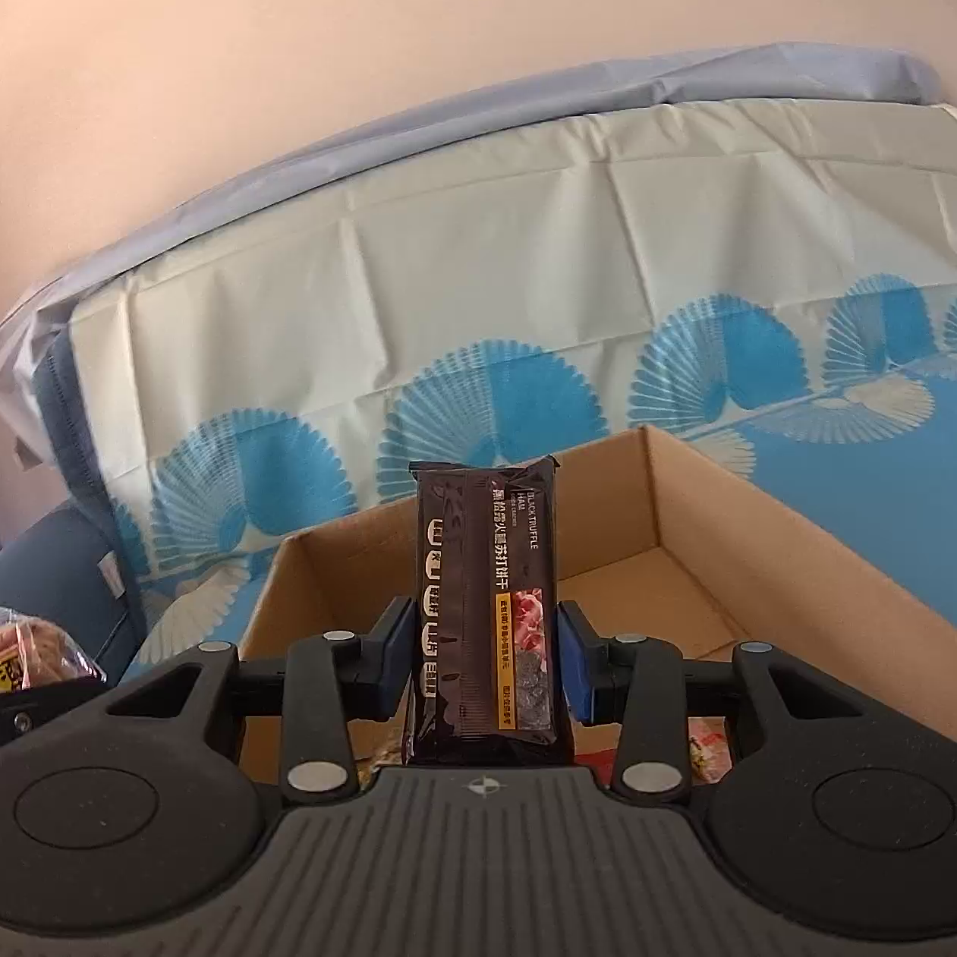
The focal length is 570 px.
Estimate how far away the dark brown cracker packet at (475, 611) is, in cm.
13.0
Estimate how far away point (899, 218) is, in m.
0.64
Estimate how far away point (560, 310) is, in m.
0.63
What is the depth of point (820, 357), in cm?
66.5
